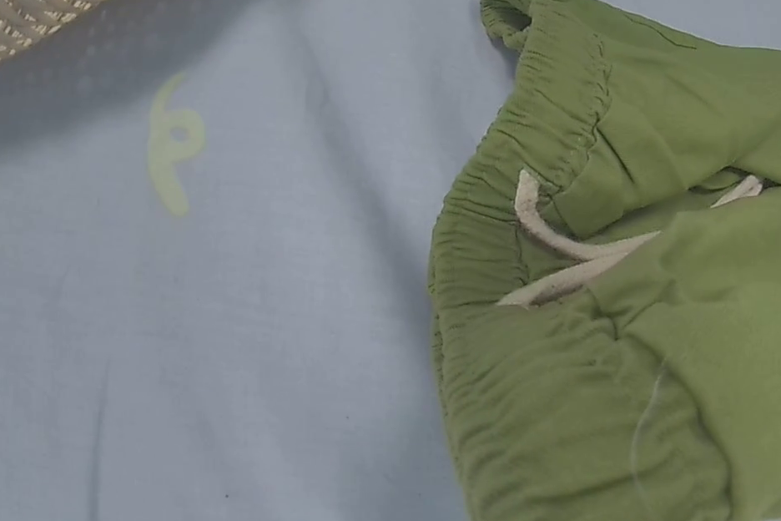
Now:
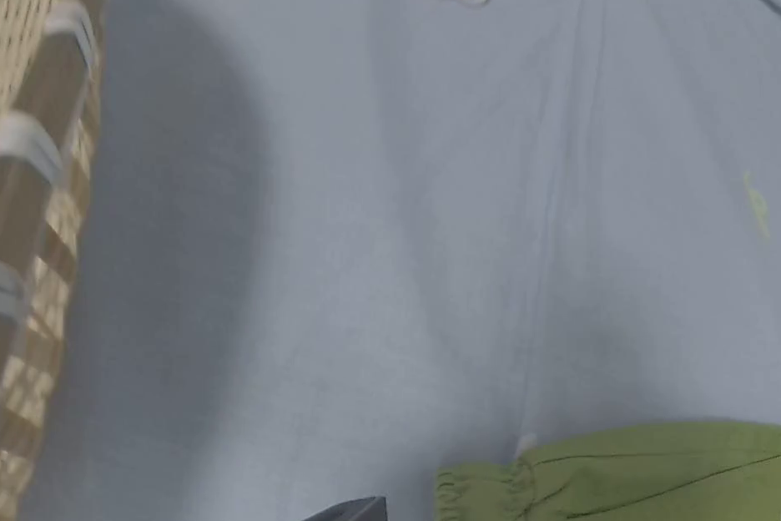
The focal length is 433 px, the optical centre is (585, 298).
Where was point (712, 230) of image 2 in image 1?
out of view
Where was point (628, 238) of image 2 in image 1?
out of view
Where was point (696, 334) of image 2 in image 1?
out of view
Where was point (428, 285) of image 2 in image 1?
out of view
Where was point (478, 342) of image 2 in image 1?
out of view
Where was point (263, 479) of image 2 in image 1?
out of view
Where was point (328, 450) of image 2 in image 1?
out of view
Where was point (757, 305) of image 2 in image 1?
[702, 4]
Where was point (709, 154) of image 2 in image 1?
out of view
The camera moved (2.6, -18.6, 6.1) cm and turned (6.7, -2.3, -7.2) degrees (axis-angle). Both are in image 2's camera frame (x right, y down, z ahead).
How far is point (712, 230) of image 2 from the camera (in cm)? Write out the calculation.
Same point in image 1: out of view, so can't triangulate
Estimated depth ≈ 24.7 cm
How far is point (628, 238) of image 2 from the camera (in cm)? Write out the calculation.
Same point in image 1: out of view, so can't triangulate
Estimated depth ≈ 20.9 cm
